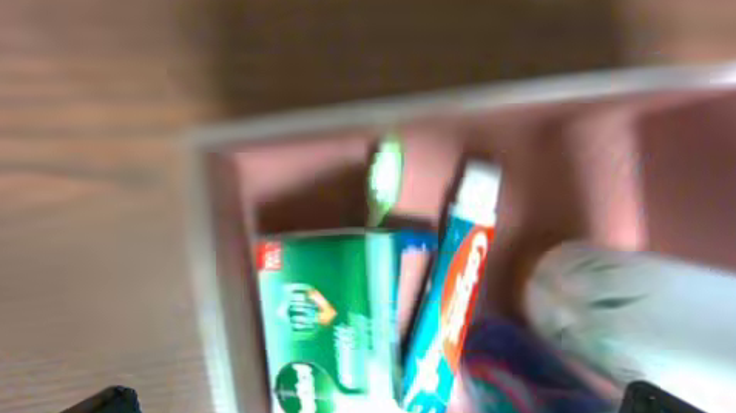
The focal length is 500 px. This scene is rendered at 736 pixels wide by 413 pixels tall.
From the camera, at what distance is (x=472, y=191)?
0.24m

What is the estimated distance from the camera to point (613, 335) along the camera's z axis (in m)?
0.15

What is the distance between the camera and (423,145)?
233 mm

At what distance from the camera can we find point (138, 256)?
219 mm

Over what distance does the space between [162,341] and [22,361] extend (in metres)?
0.06

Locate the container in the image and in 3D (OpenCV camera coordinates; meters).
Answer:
(222, 341), at (-0.066, 0.062, 0.225)

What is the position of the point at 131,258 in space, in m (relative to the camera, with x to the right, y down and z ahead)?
(-0.104, 0.023, 0.219)

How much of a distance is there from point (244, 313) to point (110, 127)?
0.327 feet

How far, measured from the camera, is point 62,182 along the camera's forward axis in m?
0.21

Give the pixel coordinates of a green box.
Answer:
(329,341)

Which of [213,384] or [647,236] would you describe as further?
[647,236]

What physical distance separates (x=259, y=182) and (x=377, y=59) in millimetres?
77

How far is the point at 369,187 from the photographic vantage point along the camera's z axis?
231mm

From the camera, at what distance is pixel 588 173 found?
24.4cm

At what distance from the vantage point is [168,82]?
8.62 inches

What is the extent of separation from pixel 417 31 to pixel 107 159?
0.15 meters

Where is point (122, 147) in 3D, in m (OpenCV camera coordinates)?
(-0.106, -0.026, 0.217)

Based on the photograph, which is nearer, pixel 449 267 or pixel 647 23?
pixel 449 267
